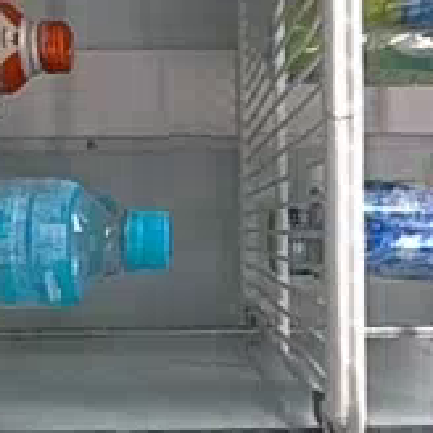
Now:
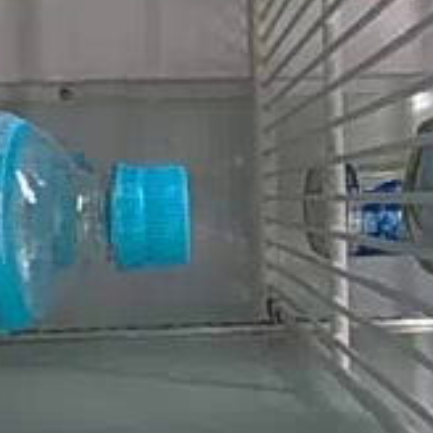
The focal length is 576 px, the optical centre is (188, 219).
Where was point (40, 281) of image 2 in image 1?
[83, 275]
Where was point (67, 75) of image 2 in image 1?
[94, 131]
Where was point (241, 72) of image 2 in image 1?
[231, 132]
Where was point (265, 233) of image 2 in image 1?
[245, 257]
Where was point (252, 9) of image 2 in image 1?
[239, 84]
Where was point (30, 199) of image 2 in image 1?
[79, 230]
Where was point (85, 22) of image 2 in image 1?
[110, 91]
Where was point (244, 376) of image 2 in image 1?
[218, 359]
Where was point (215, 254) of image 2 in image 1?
[207, 273]
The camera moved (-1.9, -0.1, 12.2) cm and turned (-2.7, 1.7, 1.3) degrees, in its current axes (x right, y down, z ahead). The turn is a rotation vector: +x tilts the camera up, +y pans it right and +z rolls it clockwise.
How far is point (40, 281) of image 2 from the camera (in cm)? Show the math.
Same point in image 1: (83, 275)
Lens distortion: small
Corrected for the turn = (83, 275) rotated by (2.7, -1.7, -1.3) degrees = (67, 251)
Disparity in y = 251 - 281 = -30 px
Pixels from centre = 251 - 219 = 32 px
Depth = (focal length * move down - pixels from centre * move ahead) / disparity = (576 * (-0.1) - 32 * 12.2) / (-30) = (-57.6 - 390.4) / (-30) = -448 / (-30) = 14.9 cm
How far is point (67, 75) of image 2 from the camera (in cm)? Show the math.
Same point in image 1: (94, 131)
Lens distortion: small
Corrected for the turn = (94, 131) rotated by (2.7, -1.7, -1.3) degrees = (73, 105)
Disparity in y = 105 - 75 = 30 px
Pixels from centre = 105 - 219 = -114 px
Depth = (focal length * move down - pixels from centre * move ahead) / disparity = (576 * (-0.1) - (-114) * 12.2) / 30 = (-57.6 - (-1390.8)) / 30 = 1333.2 / 30 = 44.4 cm
